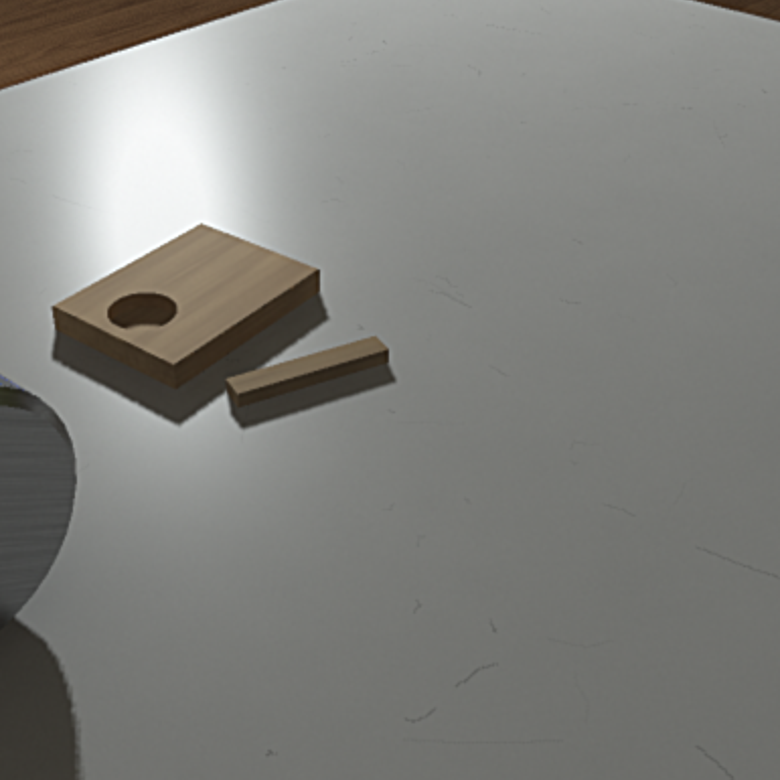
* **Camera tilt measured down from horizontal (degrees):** 36
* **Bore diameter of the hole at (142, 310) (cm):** 2.8
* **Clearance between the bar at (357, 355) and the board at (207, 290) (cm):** 1.6
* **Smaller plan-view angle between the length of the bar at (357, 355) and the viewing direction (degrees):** 58
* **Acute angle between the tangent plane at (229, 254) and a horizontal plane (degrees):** 0
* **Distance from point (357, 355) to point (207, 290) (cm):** 7.1
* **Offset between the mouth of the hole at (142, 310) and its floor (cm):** 0.7
